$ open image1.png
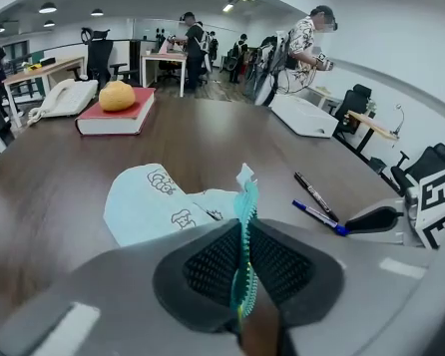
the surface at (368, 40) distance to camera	1.105 metres
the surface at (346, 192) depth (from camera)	0.306 metres
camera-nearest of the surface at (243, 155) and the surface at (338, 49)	the surface at (243, 155)
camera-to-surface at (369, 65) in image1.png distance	1.308 metres
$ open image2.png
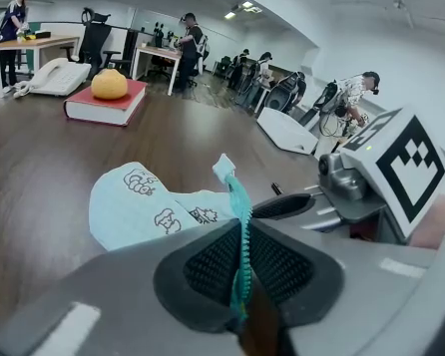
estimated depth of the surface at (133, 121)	0.374 metres
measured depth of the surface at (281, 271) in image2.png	0.077 metres
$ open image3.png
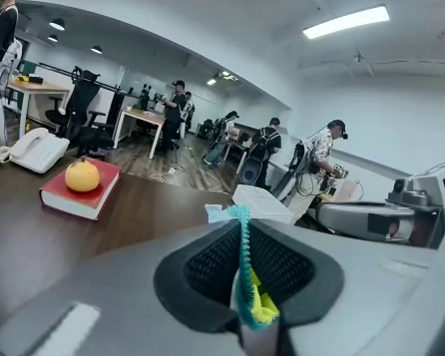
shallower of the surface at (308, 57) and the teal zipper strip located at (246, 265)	the teal zipper strip located at (246, 265)
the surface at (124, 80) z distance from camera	3.793 metres
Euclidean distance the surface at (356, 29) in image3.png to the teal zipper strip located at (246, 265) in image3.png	3.076 metres
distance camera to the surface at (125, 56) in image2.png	1.695 metres
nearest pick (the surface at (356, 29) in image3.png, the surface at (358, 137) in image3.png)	the surface at (356, 29) in image3.png
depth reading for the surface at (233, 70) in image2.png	4.388 metres
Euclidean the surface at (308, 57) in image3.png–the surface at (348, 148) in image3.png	2.327 metres
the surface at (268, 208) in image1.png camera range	0.261 metres
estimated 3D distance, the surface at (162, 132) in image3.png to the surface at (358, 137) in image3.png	4.140 metres
